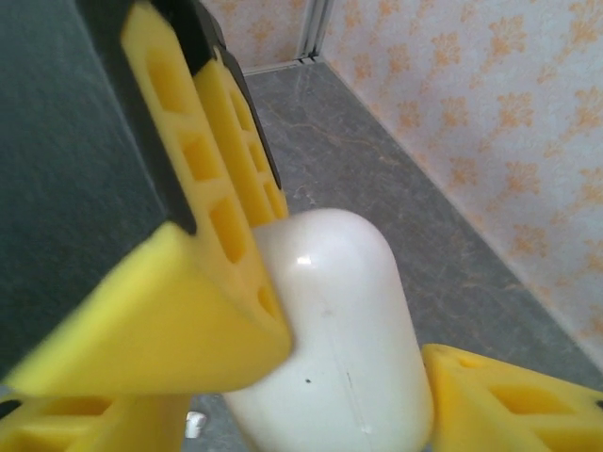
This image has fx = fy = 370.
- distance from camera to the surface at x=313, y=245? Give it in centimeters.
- Depth: 7.1 cm.
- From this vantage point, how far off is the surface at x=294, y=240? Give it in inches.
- Close to 2.8 in.
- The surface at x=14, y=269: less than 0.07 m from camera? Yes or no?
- Yes.
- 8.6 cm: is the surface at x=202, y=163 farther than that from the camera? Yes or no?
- No.
